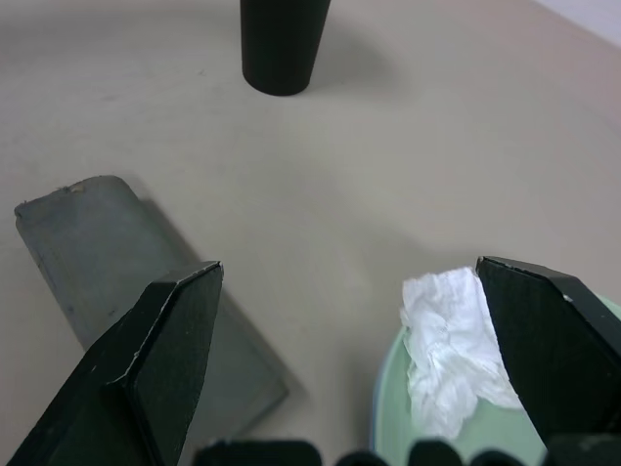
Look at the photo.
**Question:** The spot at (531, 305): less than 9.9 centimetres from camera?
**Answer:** yes

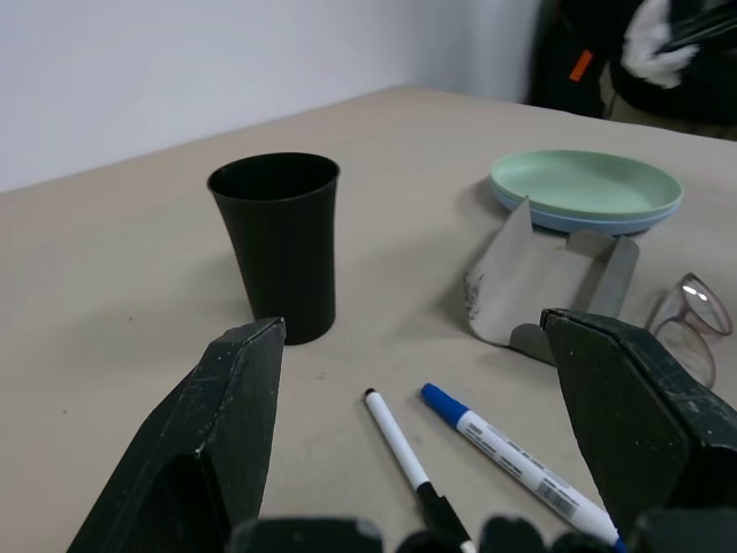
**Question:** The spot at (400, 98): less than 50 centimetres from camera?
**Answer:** no

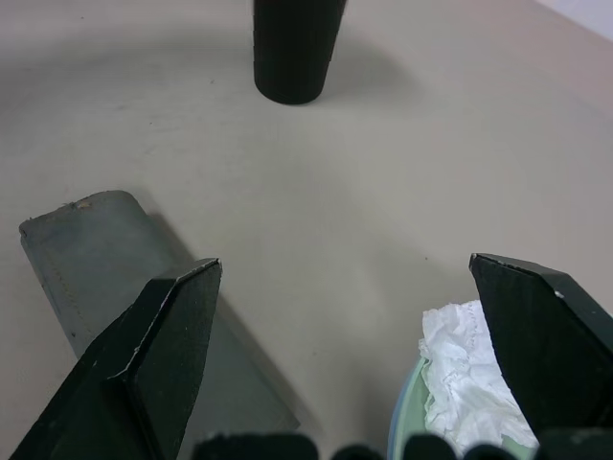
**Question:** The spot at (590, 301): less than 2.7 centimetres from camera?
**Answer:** no

